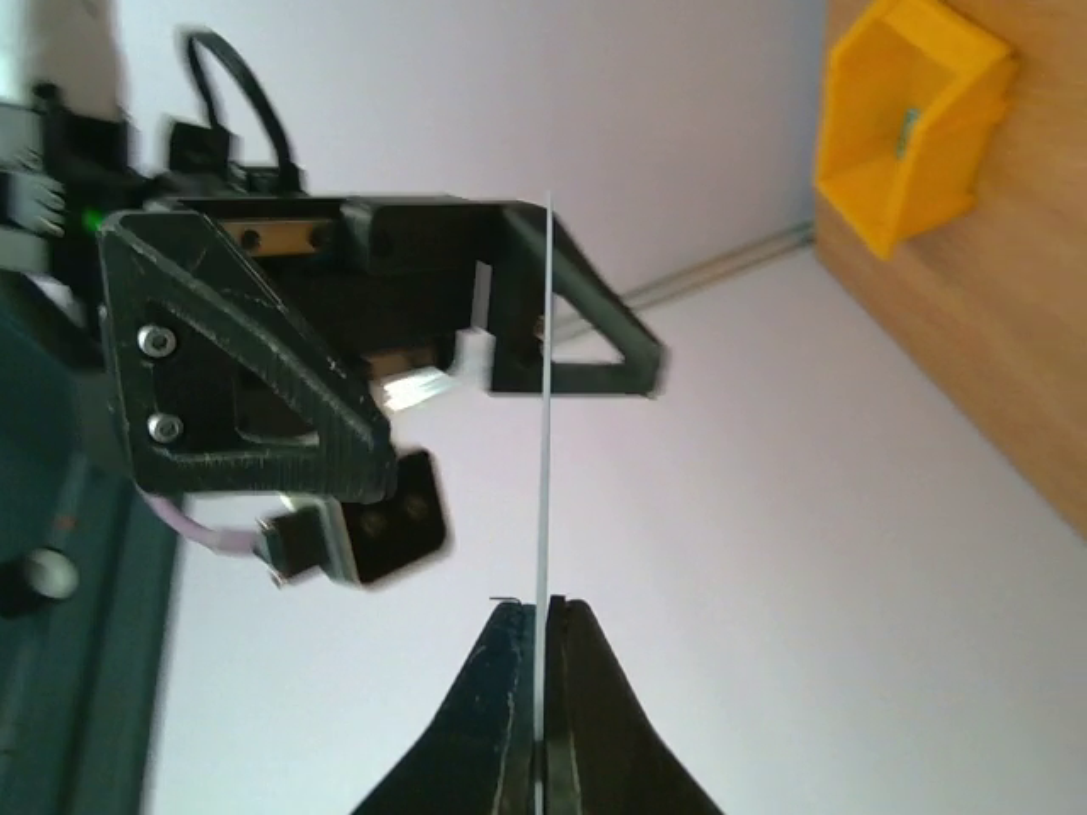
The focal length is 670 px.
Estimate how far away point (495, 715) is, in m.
0.061
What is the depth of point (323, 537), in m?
0.218
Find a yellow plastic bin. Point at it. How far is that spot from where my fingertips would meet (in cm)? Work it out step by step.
Where the fingertips would meet: at (542, 638), depth ≈ 9.5 cm
Yellow plastic bin: at (919, 80), depth ≈ 55.9 cm
Ahead = object depth - fingertip depth = 55.9 - 9.5 = 46.4 cm
Right of the fingertips ≈ 32.3 cm
Down from the fingertips ≈ -30.7 cm
Straight-line distance = √(ahead² + right² + down²) = √(46.4² + 32.3² + (-30.7)²) = 64.3 cm
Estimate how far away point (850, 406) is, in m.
0.743
